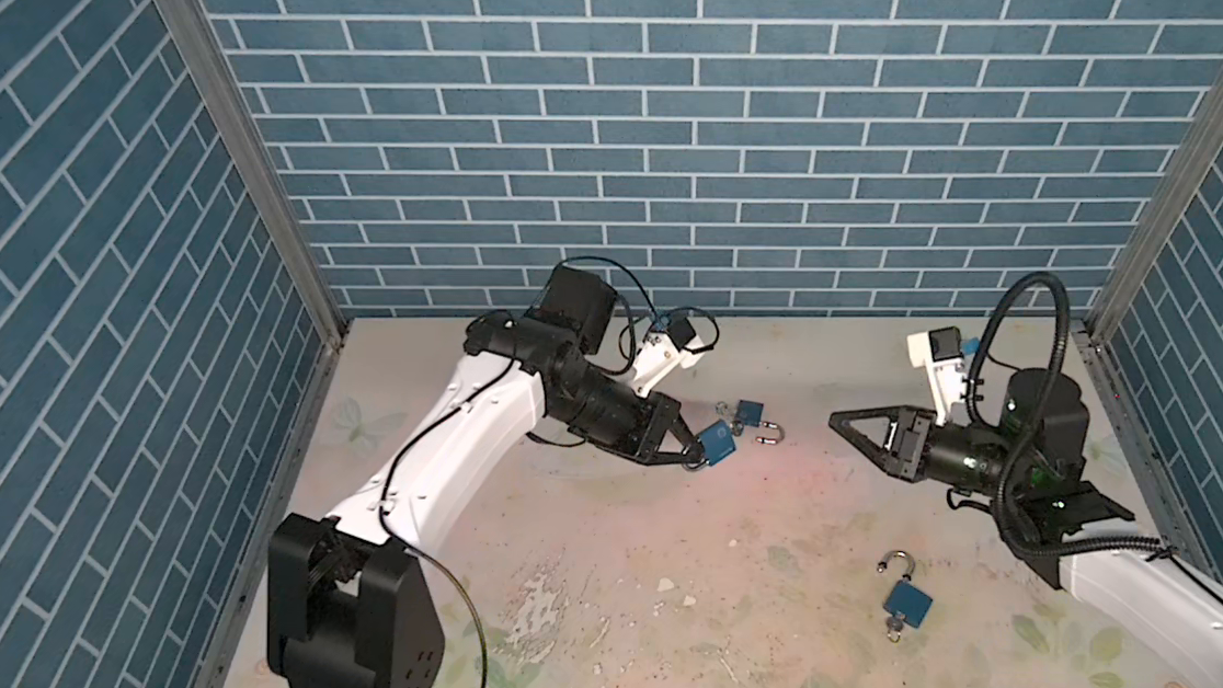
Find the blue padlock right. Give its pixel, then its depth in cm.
(905, 603), 94.2 cm
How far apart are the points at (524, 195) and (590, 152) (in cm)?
11.7
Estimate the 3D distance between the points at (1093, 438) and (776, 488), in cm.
45.2
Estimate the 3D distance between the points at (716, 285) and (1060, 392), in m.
0.639
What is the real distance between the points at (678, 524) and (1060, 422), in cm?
50.4
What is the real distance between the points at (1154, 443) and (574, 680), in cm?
87.4
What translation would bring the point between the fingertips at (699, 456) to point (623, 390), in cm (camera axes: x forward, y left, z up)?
-7.2, 7.2, 6.6
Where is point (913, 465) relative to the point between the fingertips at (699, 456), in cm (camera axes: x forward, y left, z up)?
-9.2, -19.1, -0.1
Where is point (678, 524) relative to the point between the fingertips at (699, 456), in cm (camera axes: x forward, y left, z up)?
19.9, 2.3, -10.0
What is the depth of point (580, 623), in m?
0.931
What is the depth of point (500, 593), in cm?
95.7
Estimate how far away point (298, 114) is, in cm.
99.8
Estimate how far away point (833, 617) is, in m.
0.940
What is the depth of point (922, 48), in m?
0.935
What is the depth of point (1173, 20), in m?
0.921
